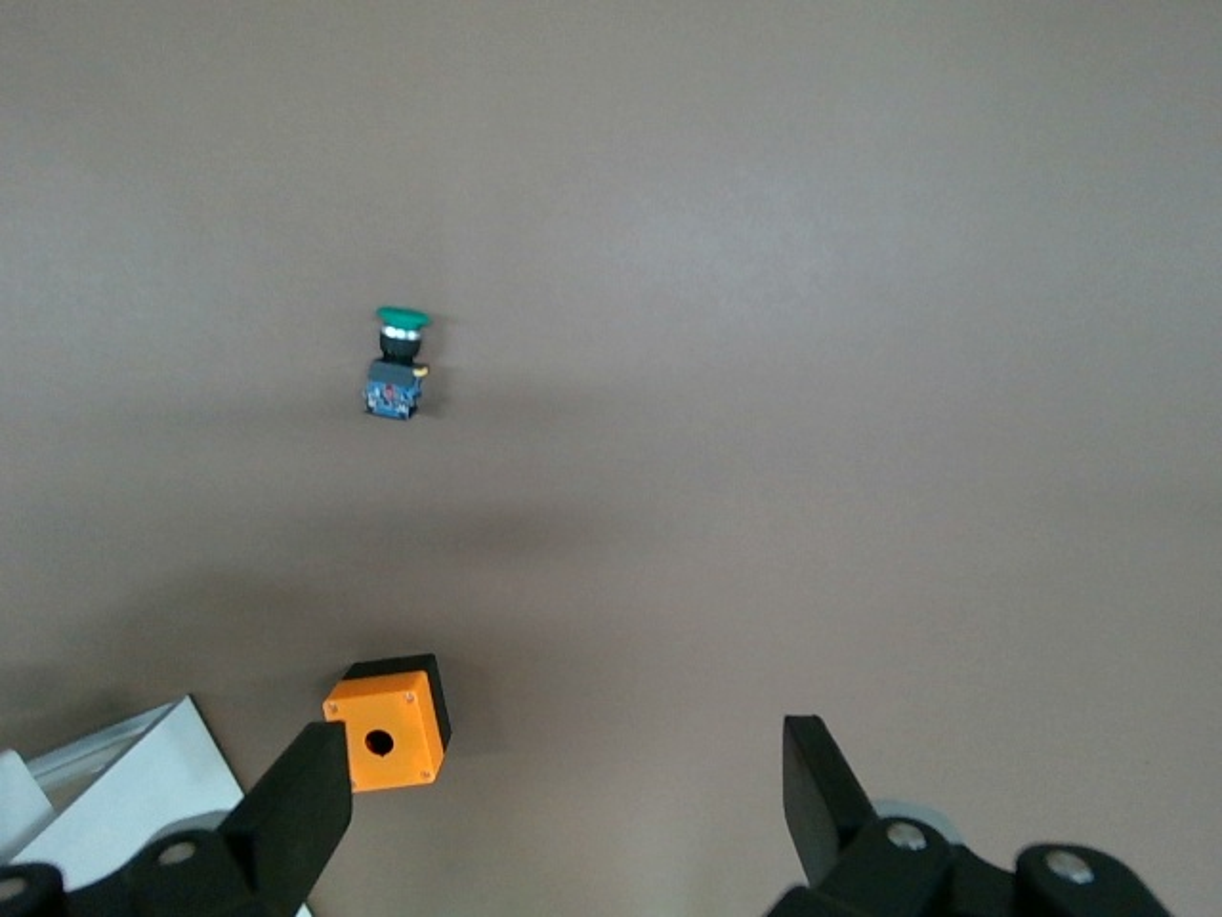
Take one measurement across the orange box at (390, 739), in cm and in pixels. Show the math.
Physical span ≈ 9.8 cm
Edge pixels: (375, 662), (400, 785)
Span in pixels = √((400 − 375)² + (785 − 662)²) = 126 px
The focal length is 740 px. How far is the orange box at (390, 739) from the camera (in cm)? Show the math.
Distance from the camera = focal length × physical span / span in pixels = 740 × 9.8 / 126 = 57.6 cm
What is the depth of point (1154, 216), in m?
0.540
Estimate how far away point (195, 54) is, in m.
0.520
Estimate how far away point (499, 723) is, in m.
0.625
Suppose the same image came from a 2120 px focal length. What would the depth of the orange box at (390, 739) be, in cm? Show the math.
Distance from the camera = focal length × physical span / span in pixels = 2120 × 9.8 / 126 = 164.9 cm
